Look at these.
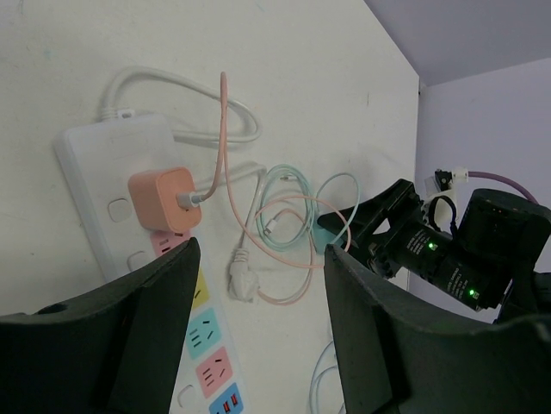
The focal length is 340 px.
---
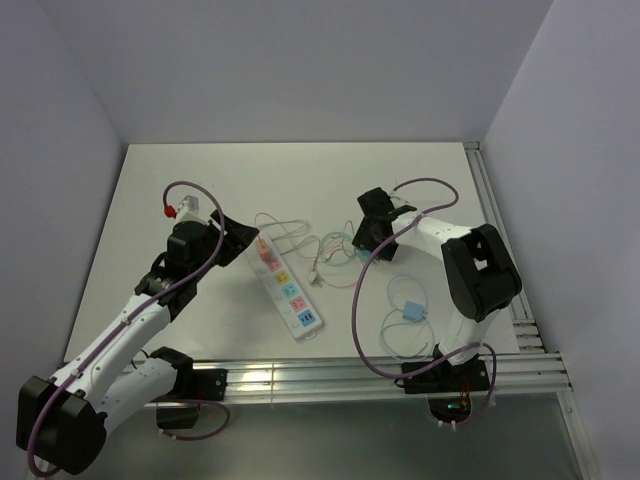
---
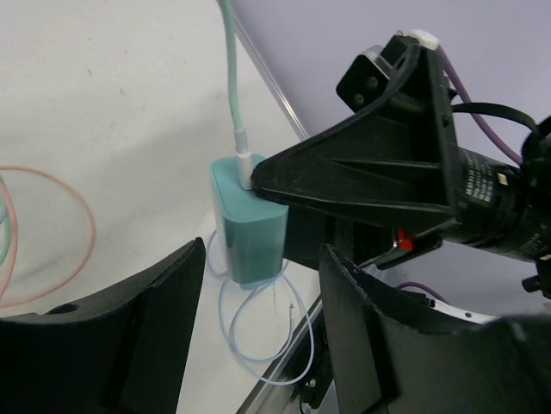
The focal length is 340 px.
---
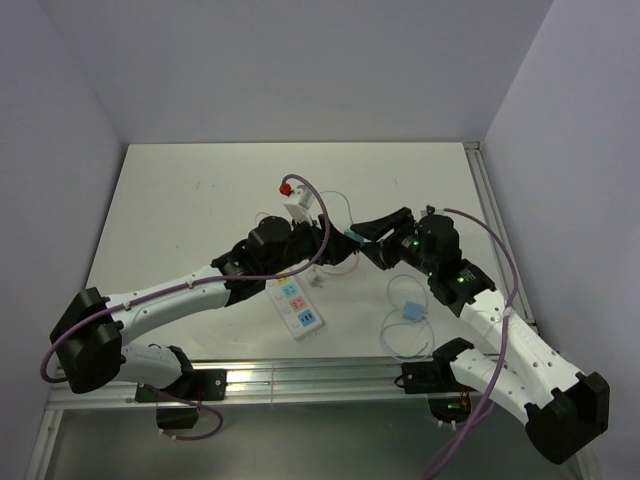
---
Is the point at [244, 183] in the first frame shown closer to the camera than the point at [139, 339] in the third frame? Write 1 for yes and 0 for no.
0

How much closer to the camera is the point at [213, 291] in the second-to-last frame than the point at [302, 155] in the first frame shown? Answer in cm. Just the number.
6.0

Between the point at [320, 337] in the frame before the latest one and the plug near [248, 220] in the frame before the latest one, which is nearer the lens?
plug near [248, 220] in the frame before the latest one

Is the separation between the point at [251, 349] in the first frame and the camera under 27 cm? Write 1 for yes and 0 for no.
0

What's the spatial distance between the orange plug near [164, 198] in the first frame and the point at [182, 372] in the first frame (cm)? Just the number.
15.6

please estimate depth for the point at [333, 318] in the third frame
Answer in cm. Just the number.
11.3

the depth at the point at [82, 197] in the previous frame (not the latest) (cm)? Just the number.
32.8

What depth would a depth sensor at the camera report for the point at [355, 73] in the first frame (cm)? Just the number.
56.3

